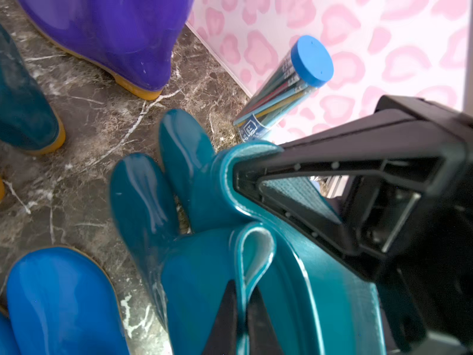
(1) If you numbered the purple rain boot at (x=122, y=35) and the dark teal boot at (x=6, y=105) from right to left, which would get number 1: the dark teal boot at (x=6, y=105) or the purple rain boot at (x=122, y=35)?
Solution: the purple rain boot
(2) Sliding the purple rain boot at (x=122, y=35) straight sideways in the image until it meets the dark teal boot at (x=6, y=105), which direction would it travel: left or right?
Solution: left
